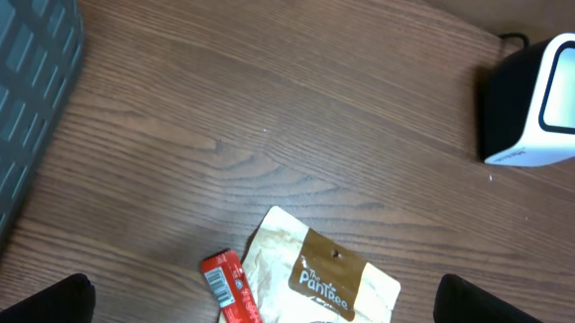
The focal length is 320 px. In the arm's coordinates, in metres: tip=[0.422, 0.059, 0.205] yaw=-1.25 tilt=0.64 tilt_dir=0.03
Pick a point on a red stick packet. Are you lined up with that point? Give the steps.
Red stick packet: pixel (221, 268)
Spot straight below the gripper: (210, 249)
Offset right in the picture ~ 0.010 m
Offset up in the picture ~ -0.015 m
Picture right, in the arm's axes = (cos(yaw), sin(yaw)) = (cos(-1.25), sin(-1.25)) = (0.315, -0.949)
Picture up, in the arm's axes = (-sin(yaw), cos(yaw)) = (0.949, 0.315)
Move = offset right * picture right + offset up * picture up = 0.010 * (0.315, -0.949) + (-0.015) * (0.949, 0.315) = (-0.011, -0.014) m
New position = tip + move = (0.422, 0.059) + (-0.011, -0.014) = (0.411, 0.045) m
Distance to move = sqrt((-0.011)**2 + (-0.014)**2) = 0.018 m
Lined up (within 0.02 m)? 0.018 < 0.02, so yes
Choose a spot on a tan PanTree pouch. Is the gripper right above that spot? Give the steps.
Tan PanTree pouch: pixel (324, 293)
Spot straight below the gripper: (210, 249)
Offset right in the picture ~ 0.101 m
Offset up in the picture ~ -0.037 m
Picture right, in the arm's axes = (cos(yaw), sin(yaw)) = (cos(-1.25), sin(-1.25)) = (0.315, -0.949)
Picture up, in the arm's axes = (-sin(yaw), cos(yaw)) = (0.949, 0.315)
Move = offset right * picture right + offset up * picture up = 0.101 * (0.315, -0.949) + (-0.037) * (0.949, 0.315) = (-0.003, -0.108) m
New position = tip + move = (0.422, 0.059) + (-0.003, -0.108) = (0.419, -0.049) m
Distance to move = sqrt((-0.003)**2 + (-0.108)**2) = 0.108 m
Lined up (within 0.02 m)? 0.108 >= 0.02, so no
